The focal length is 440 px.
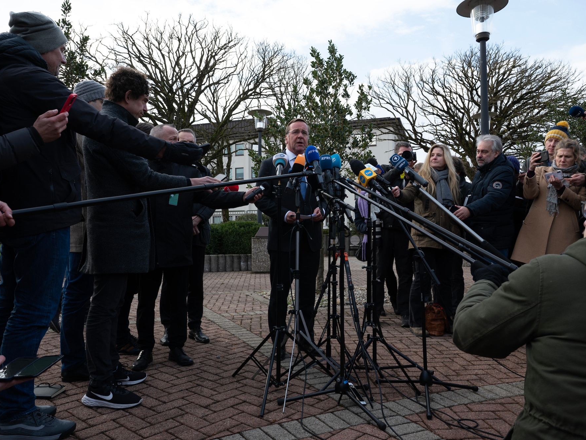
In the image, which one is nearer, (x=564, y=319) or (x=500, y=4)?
(x=564, y=319)

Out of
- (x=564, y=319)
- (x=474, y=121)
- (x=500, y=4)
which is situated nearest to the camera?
(x=564, y=319)

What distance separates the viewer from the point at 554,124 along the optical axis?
723 inches

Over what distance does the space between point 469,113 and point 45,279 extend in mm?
24880

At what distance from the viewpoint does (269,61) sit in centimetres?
2188

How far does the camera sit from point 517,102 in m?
22.6

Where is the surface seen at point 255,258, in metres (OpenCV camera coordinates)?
(-1.08, 1.09, 12.65)

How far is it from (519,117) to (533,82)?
5.78 feet

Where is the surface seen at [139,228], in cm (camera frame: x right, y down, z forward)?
(-113, 7, 324)

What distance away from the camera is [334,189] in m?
3.14

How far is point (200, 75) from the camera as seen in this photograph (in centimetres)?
2084

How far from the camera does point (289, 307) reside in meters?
7.14

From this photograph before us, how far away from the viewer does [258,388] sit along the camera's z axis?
3.43 metres

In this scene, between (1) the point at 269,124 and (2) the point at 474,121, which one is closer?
(1) the point at 269,124

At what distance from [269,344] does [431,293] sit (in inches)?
104

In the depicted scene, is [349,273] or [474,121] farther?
[474,121]

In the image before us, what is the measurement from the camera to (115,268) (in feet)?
10.1

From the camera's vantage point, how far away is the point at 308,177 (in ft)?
10.6

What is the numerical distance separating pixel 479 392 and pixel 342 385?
1.15 meters

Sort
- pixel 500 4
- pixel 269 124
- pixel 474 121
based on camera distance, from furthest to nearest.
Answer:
1. pixel 474 121
2. pixel 269 124
3. pixel 500 4

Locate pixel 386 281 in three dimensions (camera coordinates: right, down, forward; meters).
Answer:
(1.39, 0.92, 6.62)

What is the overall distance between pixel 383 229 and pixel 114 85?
12.8 feet

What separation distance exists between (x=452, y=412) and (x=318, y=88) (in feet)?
21.1
